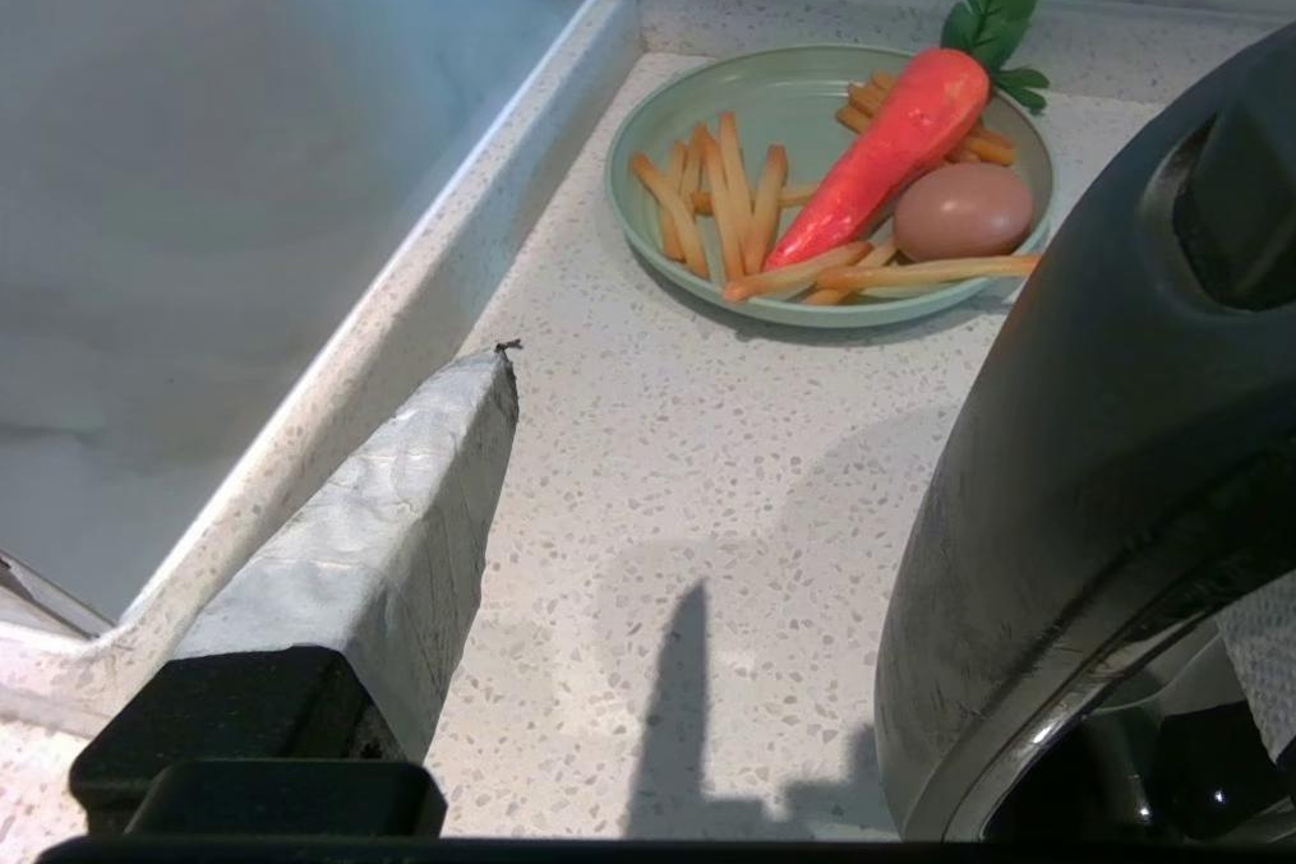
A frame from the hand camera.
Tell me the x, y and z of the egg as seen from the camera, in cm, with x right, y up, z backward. [8.2, 8.1, -32.9]
